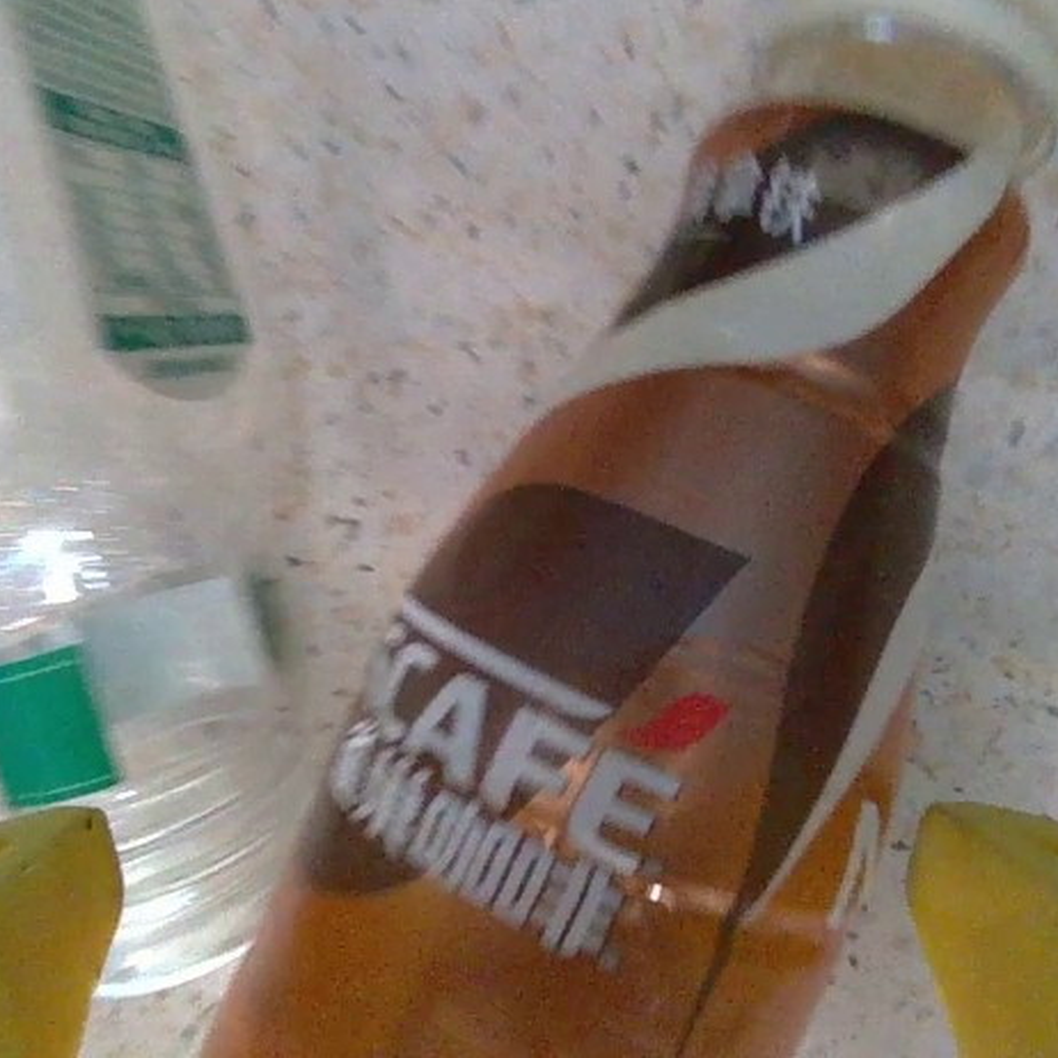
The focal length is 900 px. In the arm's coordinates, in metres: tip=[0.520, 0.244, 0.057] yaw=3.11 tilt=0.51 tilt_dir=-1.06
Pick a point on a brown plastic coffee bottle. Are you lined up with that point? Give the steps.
Brown plastic coffee bottle: pixel (678, 715)
Where the gripper would land: (511, 850)
Offset right in the picture ≈ 0.017 m
Offset up in the picture ≈ 0.018 m
Picture right, in the arm's axes = (cos(yaw), sin(yaw)) = (cos(3.11), sin(3.11)) = (-1.000, 0.032)
Picture up, in the arm's axes = (-sin(yaw), cos(yaw)) = (-0.032, -1.000)
Move = offset right * picture right + offset up * picture up = 0.017 * (-1.000, 0.032) + 0.018 * (-0.032, -1.000) = (-0.018, -0.017) m
Target = tip + move = (0.520, 0.244) + (-0.018, -0.017) = (0.502, 0.227) m
Length of the move = sqrt((-0.018)^2 + (-0.017)^2) = 0.025 m
Lined up (within 0.02 m)? 0.025 >= 0.02, so no
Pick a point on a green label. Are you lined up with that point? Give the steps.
Green label: pixel (46, 733)
Where the gripper would land: (511, 850)
Offset right in the picture ≈ -0.061 m
Offset up in the picture ≈ 0.007 m
Picture right, in the arm's axes = (cos(yaw), sin(yaw)) = (cos(3.11), sin(3.11)) = (-1.000, 0.032)
Picture up, in the arm's axes = (-sin(yaw), cos(yaw)) = (-0.032, -1.000)
Move = offset right * picture right + offset up * picture up = -0.061 * (-1.000, 0.032) + 0.007 * (-0.032, -1.000) = (0.061, -0.009) m
Target = tip + move = (0.520, 0.244) + (0.061, -0.009) = (0.581, 0.235) m
Length of the move = sqrt(0.061^2 + (-0.009)^2) = 0.062 m
Lined up (within 0.02 m)? 0.062 >= 0.02, so no
